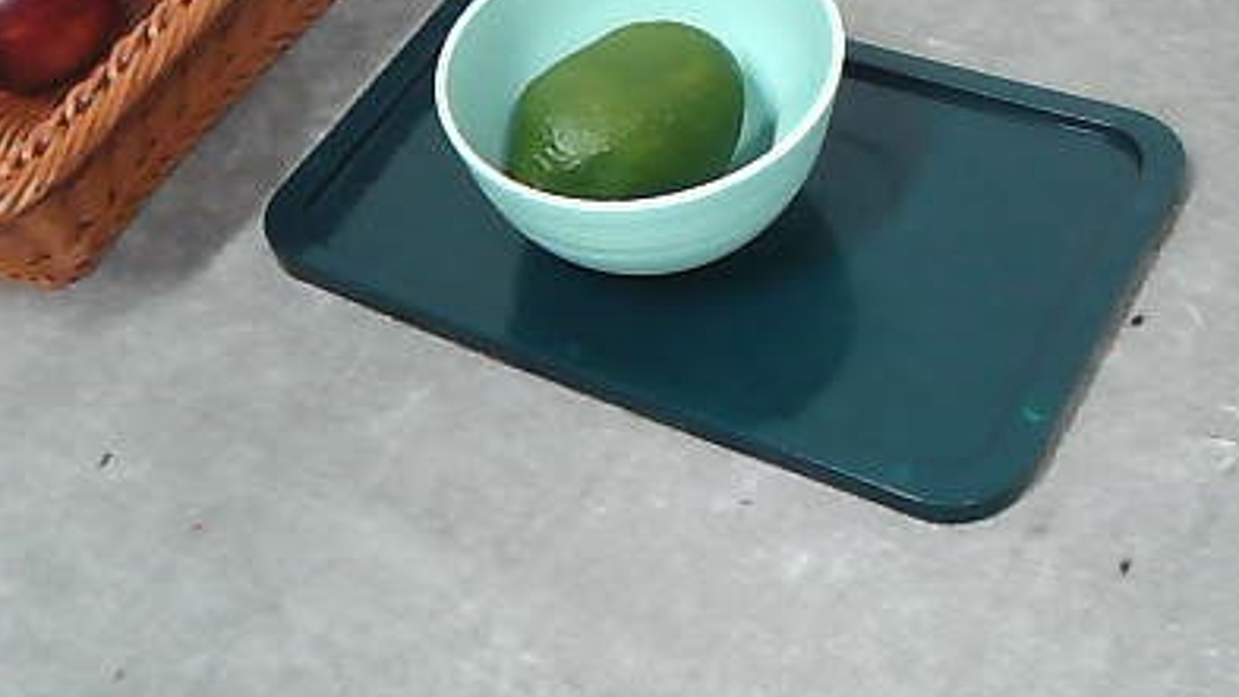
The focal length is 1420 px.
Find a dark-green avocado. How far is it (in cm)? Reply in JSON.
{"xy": [632, 108], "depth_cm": 41.1}
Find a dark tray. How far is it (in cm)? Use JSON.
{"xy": [947, 279], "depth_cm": 43.0}
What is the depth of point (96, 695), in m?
0.392
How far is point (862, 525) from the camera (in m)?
0.393
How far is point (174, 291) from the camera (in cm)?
47.0
